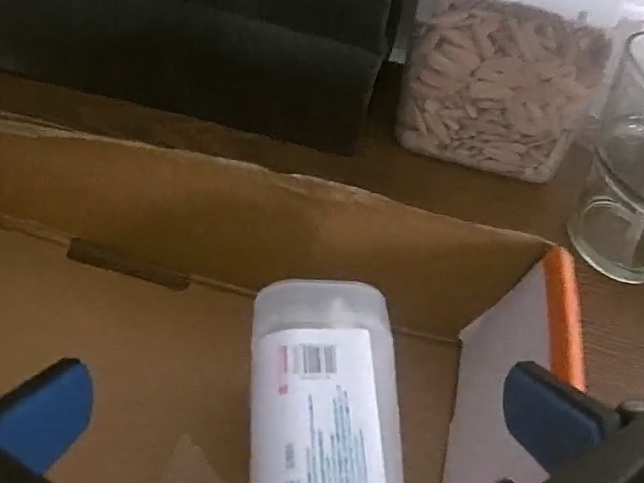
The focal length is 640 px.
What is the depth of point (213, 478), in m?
0.210
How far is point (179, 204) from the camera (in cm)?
24.0
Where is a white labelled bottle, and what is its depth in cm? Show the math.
Pixel: (323, 409)
Opposite edges: (250, 409), (398, 409)
Size in pixels = 398 - 250 = 148 px
Real size ≈ 4.1 cm
Distance from the camera = focal length · real size / size in pixels = 640 · 4.1 / 148 = 17.7 cm
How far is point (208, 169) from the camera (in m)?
0.224
